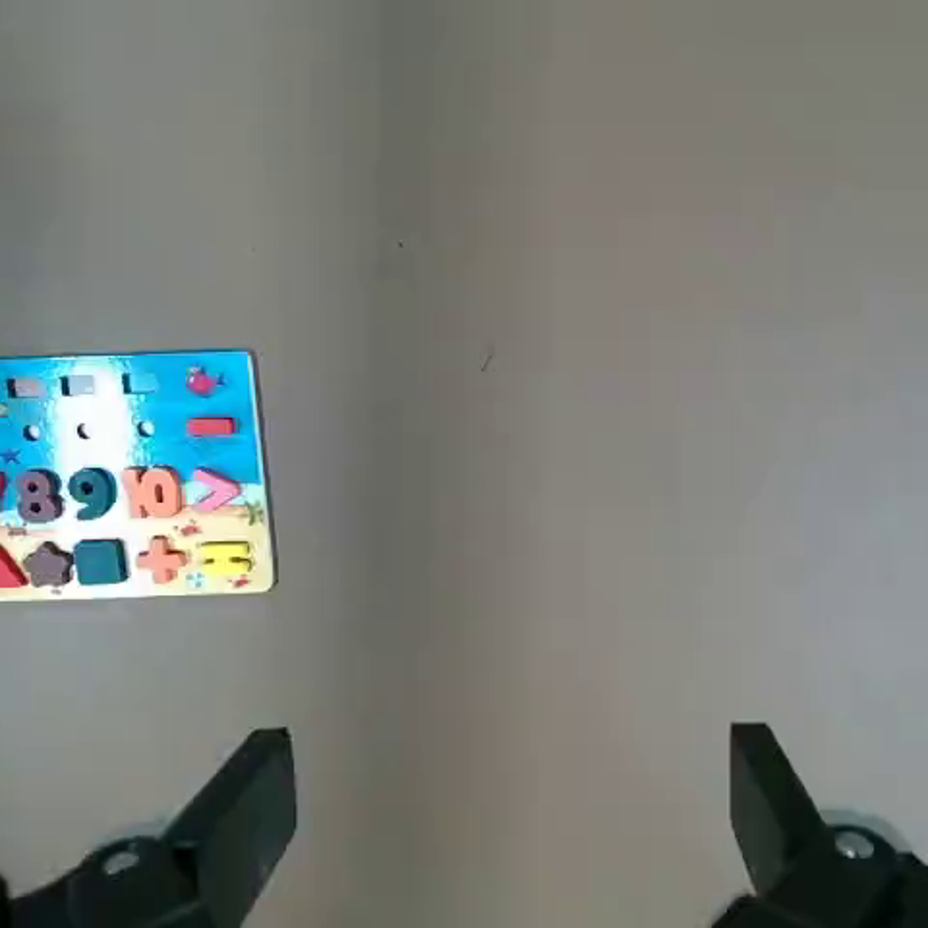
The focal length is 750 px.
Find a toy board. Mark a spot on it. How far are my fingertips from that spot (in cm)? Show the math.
Where the fingertips would meet: pixel (518, 729), depth: about 15.6 cm
Toy board: pixel (103, 474), depth: about 54.3 cm
Ahead = object depth - fingertip depth = 54.3 - 15.6 = 38.7 cm
Right of the fingertips: about -32.5 cm
Down from the fingertips: about -4.9 cm
Total distance = sqrt(ahead^2 + right^2 + down^2) = sqrt(38.7^2 + (-32.5)^2 + (-4.9)^2) = 50.8 cm
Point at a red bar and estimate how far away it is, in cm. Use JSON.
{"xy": [205, 426], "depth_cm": 53.8}
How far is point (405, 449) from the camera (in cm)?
54.1
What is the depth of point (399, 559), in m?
0.555
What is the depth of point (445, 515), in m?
0.549
